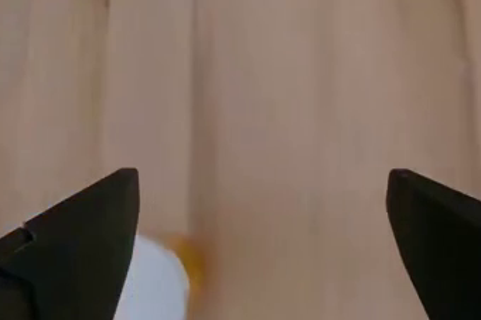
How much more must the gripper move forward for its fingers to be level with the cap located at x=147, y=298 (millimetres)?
About 26 mm
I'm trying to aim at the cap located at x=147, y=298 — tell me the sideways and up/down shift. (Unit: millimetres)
37 mm left, 58 mm down
